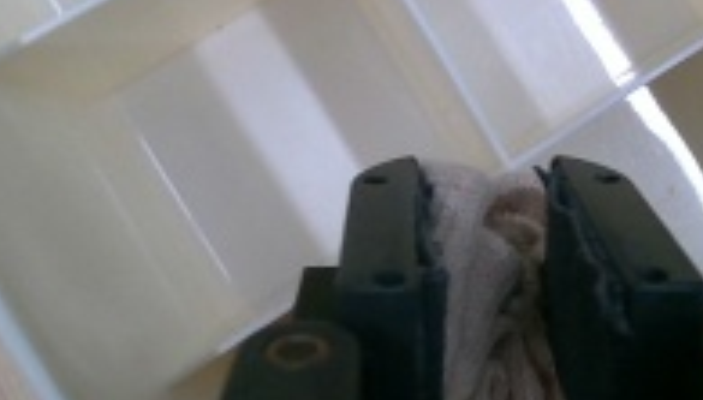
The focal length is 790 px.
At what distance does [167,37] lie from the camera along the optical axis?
16.0 cm

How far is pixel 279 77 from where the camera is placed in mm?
173

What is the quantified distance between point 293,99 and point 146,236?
0.04 meters

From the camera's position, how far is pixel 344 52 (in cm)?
17.2

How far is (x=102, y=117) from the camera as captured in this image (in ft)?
0.56

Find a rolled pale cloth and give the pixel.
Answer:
(492, 351)

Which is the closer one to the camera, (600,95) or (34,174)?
(34,174)

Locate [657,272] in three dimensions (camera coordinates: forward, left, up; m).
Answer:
(0.072, -0.029, -0.007)

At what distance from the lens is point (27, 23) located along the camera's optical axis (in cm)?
16.4

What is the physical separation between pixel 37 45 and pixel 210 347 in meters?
0.06

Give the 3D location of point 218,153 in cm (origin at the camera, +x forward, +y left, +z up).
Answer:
(17.3, 2.9, 1.0)

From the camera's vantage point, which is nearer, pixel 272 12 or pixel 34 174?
pixel 34 174

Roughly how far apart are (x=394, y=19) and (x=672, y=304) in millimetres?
95

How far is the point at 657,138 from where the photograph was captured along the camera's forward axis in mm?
170

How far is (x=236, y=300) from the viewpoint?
173 millimetres

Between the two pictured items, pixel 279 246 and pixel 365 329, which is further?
pixel 279 246

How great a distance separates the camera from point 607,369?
7.2 centimetres

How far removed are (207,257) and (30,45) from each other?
0.06 meters
